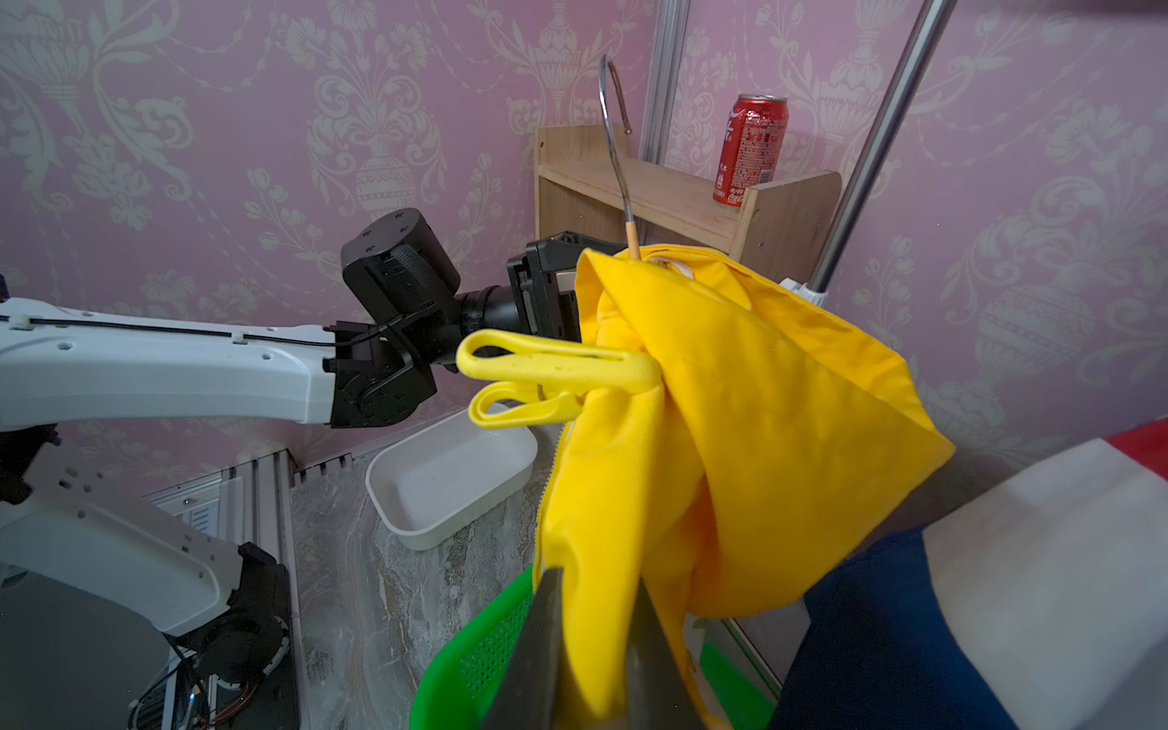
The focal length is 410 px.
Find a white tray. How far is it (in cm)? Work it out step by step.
Pixel: (448, 472)
Endpoints: (425, 428), (482, 514)
Apparent size = √((482 - 425)² + (514 - 428)²) = 103 px
Real size ≈ 17.4 cm
Depth = focal length × real size / apparent size = 410 × 17.4 / 103 = 69.3 cm
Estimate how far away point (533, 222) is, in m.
0.753
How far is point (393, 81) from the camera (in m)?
0.536
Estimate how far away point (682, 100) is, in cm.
72.9
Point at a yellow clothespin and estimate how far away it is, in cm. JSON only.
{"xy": [630, 371], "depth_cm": 9.8}
